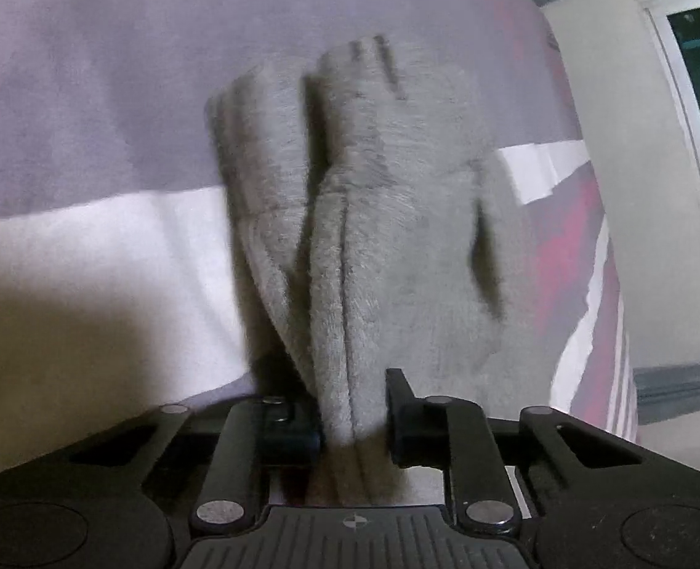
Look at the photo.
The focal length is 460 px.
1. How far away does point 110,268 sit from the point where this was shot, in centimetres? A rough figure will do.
Roughly 9 cm
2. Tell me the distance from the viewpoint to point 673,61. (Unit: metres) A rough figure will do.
Roughly 1.27 m
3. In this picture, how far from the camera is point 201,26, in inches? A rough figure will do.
Roughly 4 in
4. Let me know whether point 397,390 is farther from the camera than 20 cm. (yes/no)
No
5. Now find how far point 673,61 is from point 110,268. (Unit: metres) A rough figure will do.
Roughly 1.97 m
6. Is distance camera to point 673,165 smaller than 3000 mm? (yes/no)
Yes
